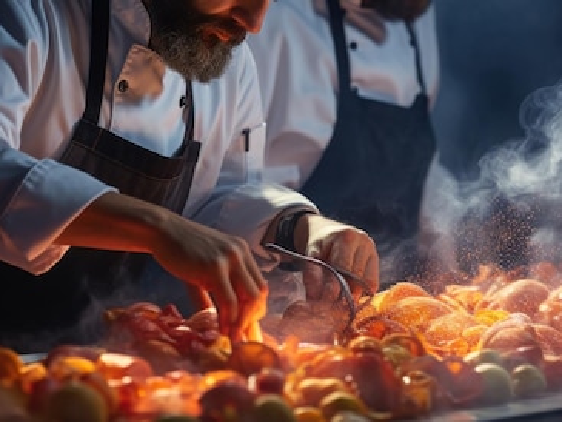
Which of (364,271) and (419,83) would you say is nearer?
(364,271)

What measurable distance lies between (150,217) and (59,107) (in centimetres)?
66

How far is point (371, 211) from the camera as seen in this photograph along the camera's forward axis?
3885 mm

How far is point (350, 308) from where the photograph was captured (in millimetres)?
2160

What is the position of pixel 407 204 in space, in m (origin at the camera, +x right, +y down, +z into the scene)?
(0.46, -0.03, 4.21)

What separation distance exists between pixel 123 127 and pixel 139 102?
0.07 meters

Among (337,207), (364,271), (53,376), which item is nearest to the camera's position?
(53,376)

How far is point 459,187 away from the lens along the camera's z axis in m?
4.48

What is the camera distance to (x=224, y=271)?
177 cm

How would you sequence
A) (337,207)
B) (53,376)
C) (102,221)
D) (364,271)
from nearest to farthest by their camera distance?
1. (53,376)
2. (102,221)
3. (364,271)
4. (337,207)

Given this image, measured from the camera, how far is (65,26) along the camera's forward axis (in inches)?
93.9

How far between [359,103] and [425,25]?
55 centimetres

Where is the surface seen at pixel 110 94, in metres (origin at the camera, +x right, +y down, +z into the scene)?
(-0.37, -0.25, 2.46)

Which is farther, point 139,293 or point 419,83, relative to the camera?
point 419,83

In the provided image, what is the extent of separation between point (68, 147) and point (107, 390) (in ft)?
3.36

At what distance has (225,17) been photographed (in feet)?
7.69

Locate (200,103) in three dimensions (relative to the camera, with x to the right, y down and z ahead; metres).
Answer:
(-0.19, -0.25, 2.66)

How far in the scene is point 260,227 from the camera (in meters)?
2.59

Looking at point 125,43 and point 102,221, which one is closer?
point 102,221

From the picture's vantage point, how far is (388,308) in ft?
7.51

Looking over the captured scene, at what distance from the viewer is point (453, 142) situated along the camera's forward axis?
5.10 m

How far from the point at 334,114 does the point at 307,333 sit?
1.98 m

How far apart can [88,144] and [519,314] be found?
0.96m
